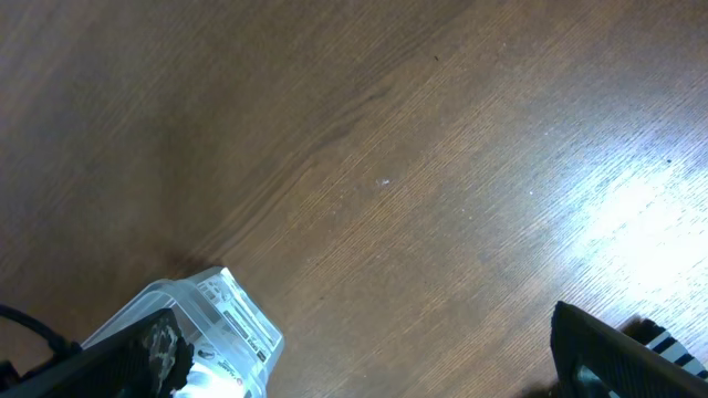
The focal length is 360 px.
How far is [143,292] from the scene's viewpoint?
27.7 centimetres

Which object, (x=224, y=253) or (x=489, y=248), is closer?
(x=489, y=248)

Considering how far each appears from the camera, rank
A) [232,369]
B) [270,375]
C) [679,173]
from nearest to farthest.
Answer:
[232,369], [679,173], [270,375]

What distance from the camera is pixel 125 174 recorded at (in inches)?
15.08

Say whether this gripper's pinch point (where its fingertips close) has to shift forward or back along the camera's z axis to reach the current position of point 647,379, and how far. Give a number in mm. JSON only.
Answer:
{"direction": "back", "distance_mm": 36}

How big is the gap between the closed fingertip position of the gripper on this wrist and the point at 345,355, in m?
0.301

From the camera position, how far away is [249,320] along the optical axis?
0.333 meters

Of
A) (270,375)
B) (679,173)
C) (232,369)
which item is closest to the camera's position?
(232,369)

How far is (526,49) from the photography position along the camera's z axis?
0.322m

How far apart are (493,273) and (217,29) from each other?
14.29 inches

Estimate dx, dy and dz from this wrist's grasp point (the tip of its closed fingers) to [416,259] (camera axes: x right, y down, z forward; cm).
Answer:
(6.4, 2.5, 25.5)

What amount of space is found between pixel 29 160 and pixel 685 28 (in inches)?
25.97

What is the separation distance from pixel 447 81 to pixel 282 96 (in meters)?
0.159

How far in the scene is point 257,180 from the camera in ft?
1.195

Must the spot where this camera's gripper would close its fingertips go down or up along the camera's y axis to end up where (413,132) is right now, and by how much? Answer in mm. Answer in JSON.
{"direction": "up", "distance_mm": 97}

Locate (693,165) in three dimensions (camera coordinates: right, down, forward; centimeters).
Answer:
(30.1, -2.8, 31.2)

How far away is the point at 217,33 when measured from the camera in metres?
0.358

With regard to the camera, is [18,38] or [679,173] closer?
[679,173]

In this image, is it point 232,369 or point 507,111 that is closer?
point 232,369

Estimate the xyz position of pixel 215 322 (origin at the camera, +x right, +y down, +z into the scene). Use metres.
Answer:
(-0.110, 0.101, 0.290)

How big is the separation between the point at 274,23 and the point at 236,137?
0.118m

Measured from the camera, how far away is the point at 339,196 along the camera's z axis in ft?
1.165

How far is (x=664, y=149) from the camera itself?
314 millimetres

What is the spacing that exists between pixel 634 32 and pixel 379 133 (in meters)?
0.237

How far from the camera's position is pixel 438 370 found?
357 mm

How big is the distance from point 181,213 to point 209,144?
80 mm

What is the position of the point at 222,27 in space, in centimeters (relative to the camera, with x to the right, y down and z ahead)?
(-12.8, -17.1, 35.7)
